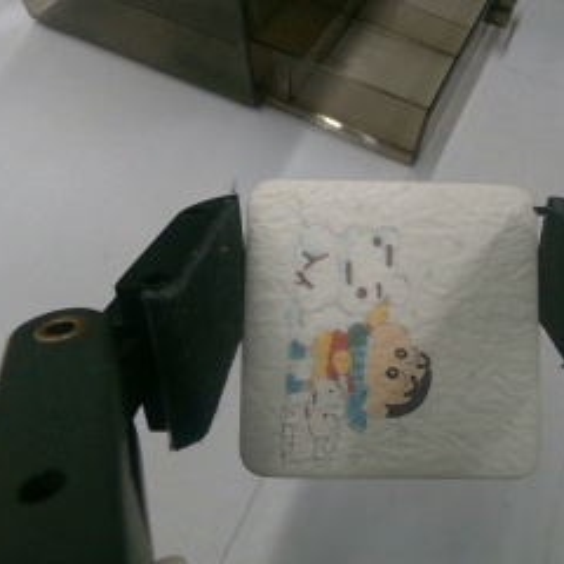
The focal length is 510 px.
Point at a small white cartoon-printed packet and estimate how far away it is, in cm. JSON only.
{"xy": [393, 393], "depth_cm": 8.8}
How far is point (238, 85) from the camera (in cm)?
23.0
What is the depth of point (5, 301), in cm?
19.0
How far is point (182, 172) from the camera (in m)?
0.223
